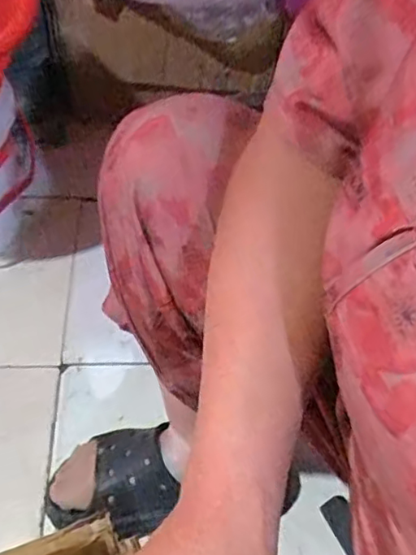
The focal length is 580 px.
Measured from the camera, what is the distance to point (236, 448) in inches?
10.56

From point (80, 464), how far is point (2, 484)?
10.6cm

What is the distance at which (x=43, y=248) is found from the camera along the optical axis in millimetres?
958

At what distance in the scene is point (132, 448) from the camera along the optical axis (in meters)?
0.627

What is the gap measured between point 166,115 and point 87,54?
0.748 m

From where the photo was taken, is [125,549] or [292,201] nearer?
[292,201]

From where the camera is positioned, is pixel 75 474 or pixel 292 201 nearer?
pixel 292 201

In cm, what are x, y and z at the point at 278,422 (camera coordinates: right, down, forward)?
(3.4, 7.0, 27.8)

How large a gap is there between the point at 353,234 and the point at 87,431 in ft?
1.855

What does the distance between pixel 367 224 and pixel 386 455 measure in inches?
3.44

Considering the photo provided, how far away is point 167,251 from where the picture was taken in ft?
1.182

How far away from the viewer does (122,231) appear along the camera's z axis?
0.378 meters

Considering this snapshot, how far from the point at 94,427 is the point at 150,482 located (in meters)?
0.139

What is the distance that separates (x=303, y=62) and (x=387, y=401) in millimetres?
173

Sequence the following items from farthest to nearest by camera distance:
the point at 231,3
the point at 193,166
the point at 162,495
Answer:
1. the point at 231,3
2. the point at 162,495
3. the point at 193,166

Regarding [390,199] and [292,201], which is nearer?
[390,199]

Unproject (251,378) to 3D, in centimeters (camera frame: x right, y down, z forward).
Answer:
(2.1, 4.9, 28.2)

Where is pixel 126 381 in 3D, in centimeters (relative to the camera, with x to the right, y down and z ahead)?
(-10.7, 13.6, 75.7)

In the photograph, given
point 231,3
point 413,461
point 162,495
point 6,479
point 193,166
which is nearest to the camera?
point 413,461

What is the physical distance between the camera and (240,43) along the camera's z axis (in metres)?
1.001

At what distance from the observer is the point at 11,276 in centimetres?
87.5

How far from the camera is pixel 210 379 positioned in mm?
294

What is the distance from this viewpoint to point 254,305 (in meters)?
0.292
